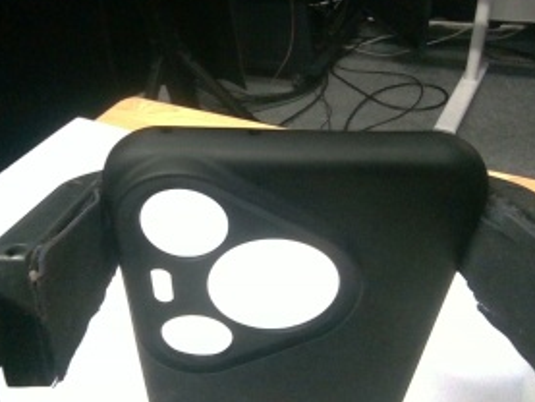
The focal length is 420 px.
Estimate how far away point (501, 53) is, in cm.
170.9
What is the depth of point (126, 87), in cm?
155.1
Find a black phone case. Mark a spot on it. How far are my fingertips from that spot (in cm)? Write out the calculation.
Where the fingertips would meet: at (275, 195), depth ≈ 11.2 cm
Black phone case: at (288, 288), depth ≈ 9.1 cm
Ahead = object depth - fingertip depth = 9.1 - 11.2 = -2.1 cm
Right of the fingertips ≈ 0.1 cm
Down from the fingertips ≈ 1.9 cm
Total distance = √(ahead² + right² + down²) = √((-2.1)² + 0.1² + 1.9²) = 2.8 cm
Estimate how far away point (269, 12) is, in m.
1.486
